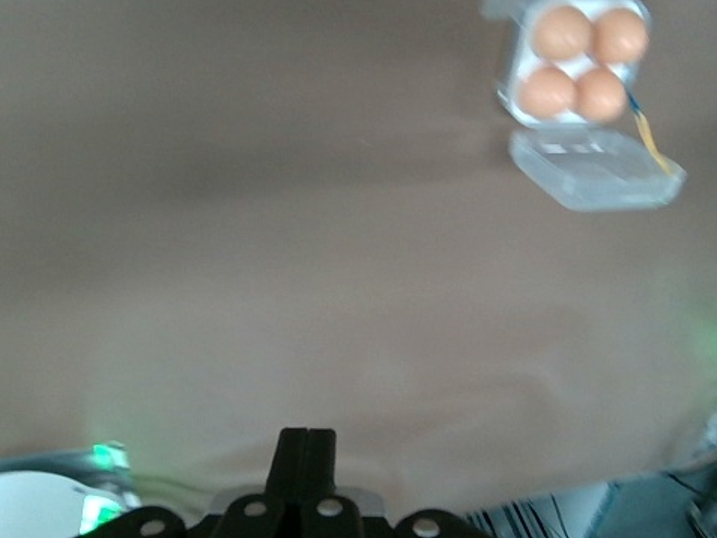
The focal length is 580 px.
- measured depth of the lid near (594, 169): 44.0 centimeters.
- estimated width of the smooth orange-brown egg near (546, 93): 4.4 centimeters.
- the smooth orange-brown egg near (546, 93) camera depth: 44.7 centimeters.
